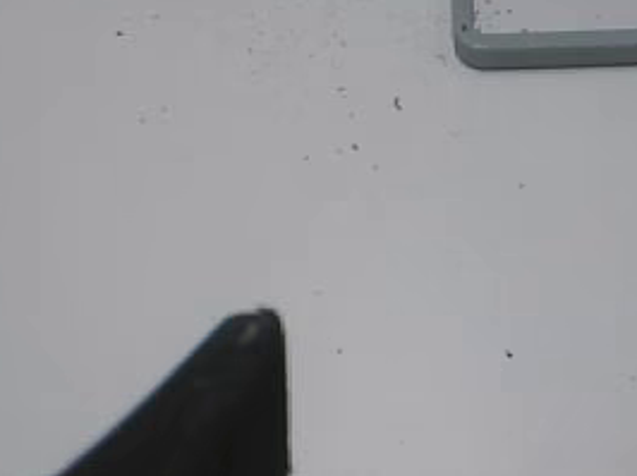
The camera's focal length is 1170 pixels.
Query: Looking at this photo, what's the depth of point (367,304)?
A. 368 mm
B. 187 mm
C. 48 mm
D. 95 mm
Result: A
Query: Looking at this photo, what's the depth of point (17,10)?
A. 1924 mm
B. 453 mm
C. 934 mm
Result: B
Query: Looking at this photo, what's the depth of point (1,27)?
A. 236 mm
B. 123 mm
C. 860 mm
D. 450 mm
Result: D
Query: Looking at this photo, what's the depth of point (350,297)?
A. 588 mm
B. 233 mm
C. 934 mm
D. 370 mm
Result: D
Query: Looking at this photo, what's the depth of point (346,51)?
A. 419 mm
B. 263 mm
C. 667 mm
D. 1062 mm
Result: A
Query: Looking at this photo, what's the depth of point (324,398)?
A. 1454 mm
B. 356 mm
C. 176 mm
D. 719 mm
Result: B
